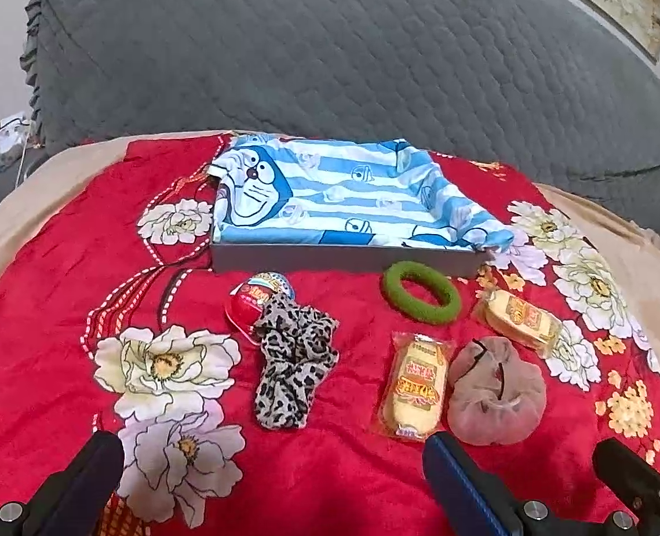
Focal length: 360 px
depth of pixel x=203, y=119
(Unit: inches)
27.0
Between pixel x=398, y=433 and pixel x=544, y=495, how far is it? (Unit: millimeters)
139
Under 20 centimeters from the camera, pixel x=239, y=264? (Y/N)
N
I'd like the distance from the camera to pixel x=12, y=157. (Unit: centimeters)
63.6
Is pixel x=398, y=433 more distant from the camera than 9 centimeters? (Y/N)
Y
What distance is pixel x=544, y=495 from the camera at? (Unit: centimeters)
19.8
